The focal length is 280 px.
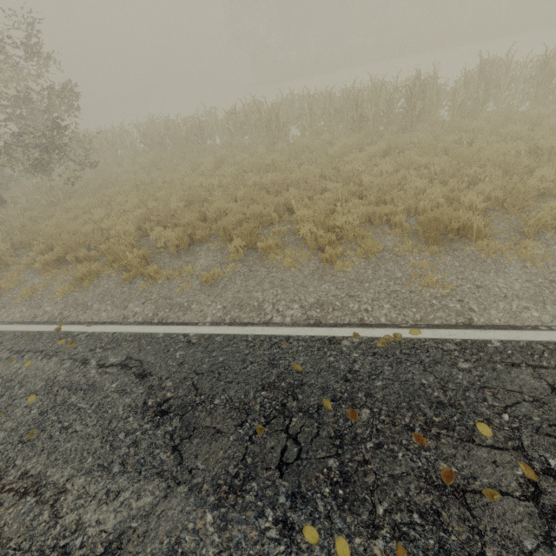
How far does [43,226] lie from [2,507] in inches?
401

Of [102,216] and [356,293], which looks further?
[102,216]

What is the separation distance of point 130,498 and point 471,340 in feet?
14.5

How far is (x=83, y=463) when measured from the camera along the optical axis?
336 centimetres

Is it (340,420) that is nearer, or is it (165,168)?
(340,420)

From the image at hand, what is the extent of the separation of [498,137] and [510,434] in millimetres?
8806

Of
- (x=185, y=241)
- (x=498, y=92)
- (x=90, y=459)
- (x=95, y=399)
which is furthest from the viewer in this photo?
(x=498, y=92)

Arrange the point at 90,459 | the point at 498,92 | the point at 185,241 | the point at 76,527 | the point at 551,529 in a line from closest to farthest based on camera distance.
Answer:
the point at 551,529 < the point at 76,527 < the point at 90,459 < the point at 185,241 < the point at 498,92

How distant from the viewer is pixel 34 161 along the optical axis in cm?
1122

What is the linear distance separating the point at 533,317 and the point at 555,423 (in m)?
1.61

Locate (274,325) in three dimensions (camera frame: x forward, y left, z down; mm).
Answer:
(4566, 64, 778)

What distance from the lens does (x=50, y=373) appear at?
466 centimetres

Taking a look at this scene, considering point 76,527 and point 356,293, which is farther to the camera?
point 356,293

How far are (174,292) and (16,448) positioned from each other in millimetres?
3274

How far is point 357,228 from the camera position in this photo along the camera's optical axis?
5.99 metres

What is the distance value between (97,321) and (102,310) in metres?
0.38

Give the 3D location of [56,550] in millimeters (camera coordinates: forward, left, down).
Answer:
(2760, 2195, 2704)

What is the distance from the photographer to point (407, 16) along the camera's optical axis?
1268 inches

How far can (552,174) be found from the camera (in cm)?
608

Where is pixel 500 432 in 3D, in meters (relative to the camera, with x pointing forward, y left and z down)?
(2.79, -2.23, 1.54)

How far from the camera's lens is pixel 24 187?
15352 millimetres

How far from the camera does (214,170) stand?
11.9m

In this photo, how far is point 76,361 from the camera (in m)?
4.75
